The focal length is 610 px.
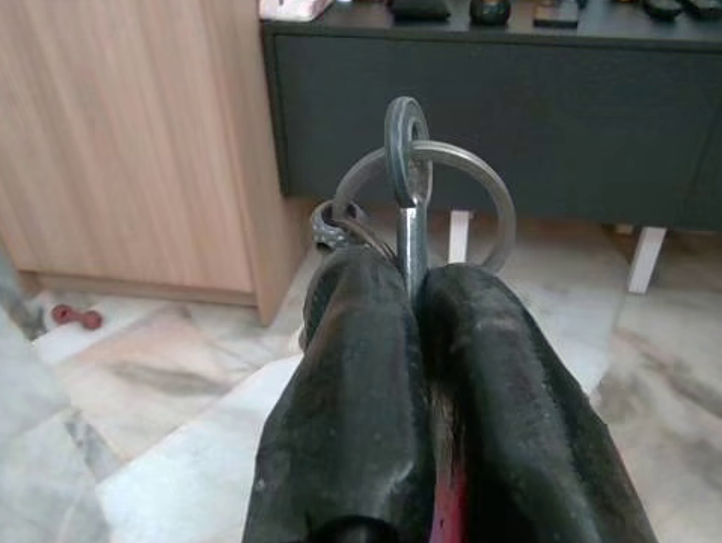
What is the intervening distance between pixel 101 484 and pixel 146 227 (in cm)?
46.3

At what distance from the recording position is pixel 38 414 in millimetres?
1067

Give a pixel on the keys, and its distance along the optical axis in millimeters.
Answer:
[409, 189], 96 millimeters

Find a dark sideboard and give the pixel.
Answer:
(564, 128)

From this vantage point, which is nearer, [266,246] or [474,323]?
[474,323]

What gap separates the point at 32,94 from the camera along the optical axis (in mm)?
1032

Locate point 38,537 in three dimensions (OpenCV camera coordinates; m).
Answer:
(-0.473, 0.390, 0.883)

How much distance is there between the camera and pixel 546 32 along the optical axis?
3.183ft

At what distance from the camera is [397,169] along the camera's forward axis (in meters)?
0.10

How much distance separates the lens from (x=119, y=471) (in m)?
0.97

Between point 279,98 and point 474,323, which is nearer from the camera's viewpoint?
point 474,323

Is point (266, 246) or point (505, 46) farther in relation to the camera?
point (266, 246)

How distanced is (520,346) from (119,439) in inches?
42.30

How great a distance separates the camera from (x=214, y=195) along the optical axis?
1075mm

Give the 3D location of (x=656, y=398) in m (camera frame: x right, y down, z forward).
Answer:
(0.526, 0.227, 1.050)

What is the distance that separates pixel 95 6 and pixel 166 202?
12.90 inches

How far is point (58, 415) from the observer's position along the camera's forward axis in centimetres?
106.2

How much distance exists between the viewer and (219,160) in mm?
1033

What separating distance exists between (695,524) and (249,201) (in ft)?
2.91
